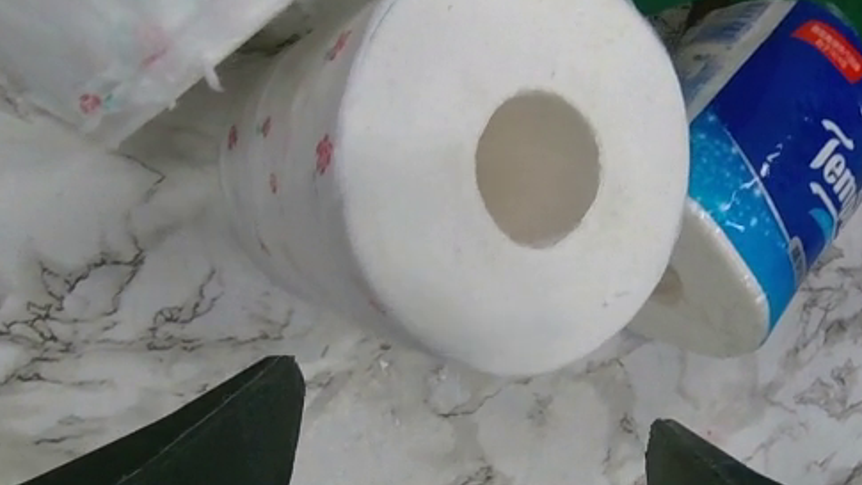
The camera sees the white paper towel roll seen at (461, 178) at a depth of 16.8 centimeters.
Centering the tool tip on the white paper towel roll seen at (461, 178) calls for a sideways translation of 0.2 centimeters left.
